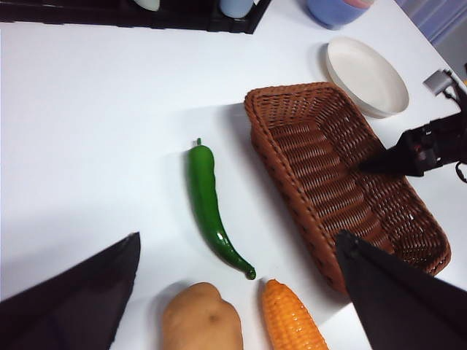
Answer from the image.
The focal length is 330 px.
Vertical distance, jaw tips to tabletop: 8.5 in
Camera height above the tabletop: 13.1 in
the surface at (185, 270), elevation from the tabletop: 0.0 in
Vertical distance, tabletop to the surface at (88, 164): 0.0 in
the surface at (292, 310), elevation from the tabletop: 1.8 in
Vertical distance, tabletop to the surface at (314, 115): 1.3 in
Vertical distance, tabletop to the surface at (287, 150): 0.9 in
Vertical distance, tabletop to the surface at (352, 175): 1.2 in
